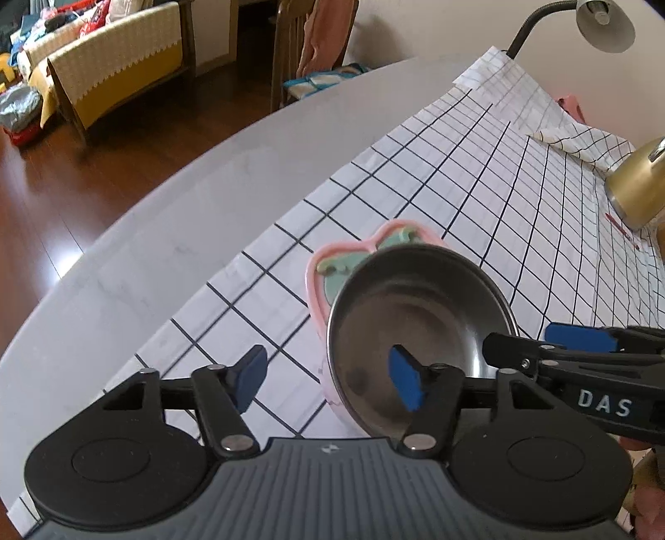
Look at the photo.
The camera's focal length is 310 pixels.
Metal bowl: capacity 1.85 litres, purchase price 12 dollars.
Operator: How far is the spot at pixel (348, 167) beyond the steel bowl at pixel (415, 299) as seen from the camera? In inches, please. Leave out the unit.
Robot: 4.8
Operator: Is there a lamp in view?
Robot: Yes, at the top right.
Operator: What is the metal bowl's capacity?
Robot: The metal bowl's capacity is 1.85 litres.
Operator: How far is the pink plate at pixel (312, 286) from where the picture was taken? In inches, please. Leave out the unit.
Robot: 6.7
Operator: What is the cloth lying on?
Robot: A pale, curved-edge table.
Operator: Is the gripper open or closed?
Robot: It's open.
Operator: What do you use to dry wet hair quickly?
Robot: A hair dryer.
